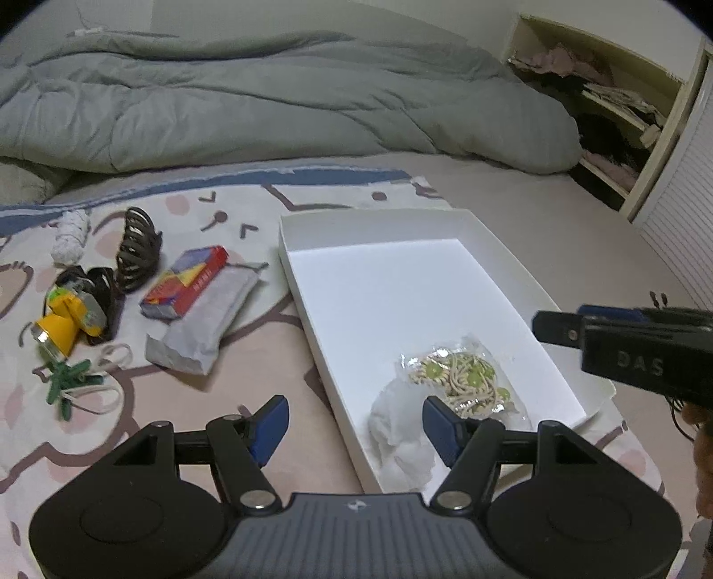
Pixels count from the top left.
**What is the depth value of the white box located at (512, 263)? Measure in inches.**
Around 15.2 in.

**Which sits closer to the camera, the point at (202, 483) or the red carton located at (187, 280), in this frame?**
The point at (202, 483).

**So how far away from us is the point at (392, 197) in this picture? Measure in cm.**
Around 50.3 cm.

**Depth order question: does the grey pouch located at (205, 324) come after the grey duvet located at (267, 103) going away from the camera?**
No.

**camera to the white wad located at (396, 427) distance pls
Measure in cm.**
Around 21.8 cm.

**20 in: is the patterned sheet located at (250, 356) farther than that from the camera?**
No.

